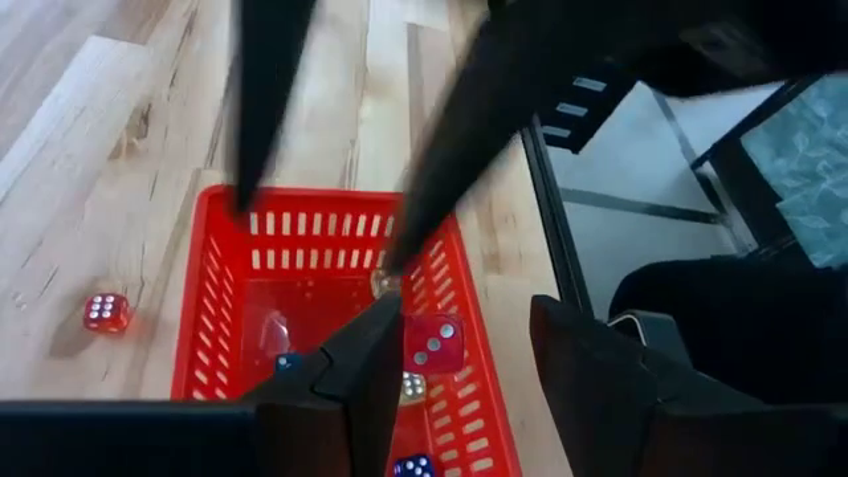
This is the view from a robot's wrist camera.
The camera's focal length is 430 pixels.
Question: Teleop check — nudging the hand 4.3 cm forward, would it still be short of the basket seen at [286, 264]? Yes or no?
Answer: Yes.

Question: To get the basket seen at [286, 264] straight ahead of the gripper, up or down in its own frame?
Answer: down

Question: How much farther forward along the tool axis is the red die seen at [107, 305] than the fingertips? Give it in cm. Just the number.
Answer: 6.7

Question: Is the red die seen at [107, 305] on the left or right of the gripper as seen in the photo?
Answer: left

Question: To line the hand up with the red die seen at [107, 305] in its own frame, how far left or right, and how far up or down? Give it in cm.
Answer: 14.9 left, 3.4 down

